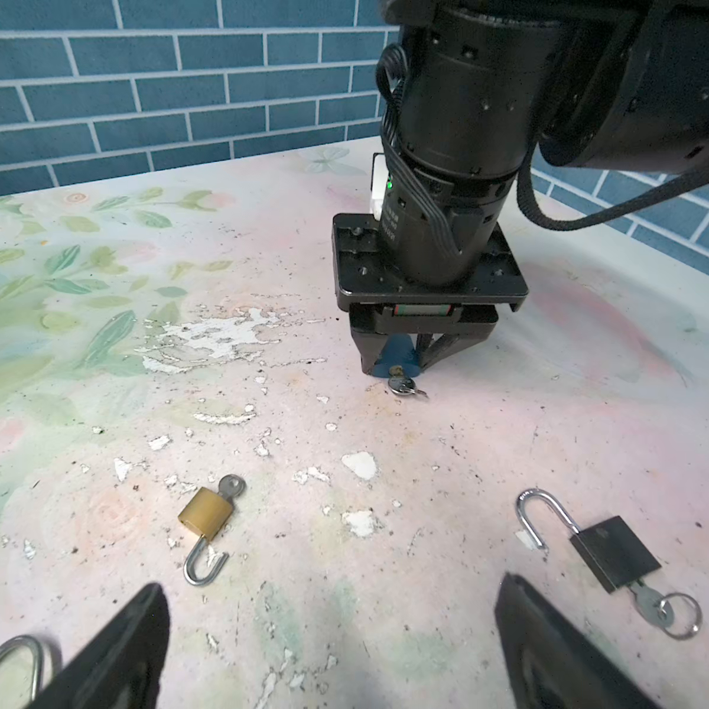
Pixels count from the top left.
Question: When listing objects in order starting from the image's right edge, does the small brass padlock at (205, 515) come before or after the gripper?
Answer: After.

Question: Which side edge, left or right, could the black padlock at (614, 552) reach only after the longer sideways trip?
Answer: Left.

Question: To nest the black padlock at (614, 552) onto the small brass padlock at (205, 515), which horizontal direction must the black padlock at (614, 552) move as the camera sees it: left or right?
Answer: Left.

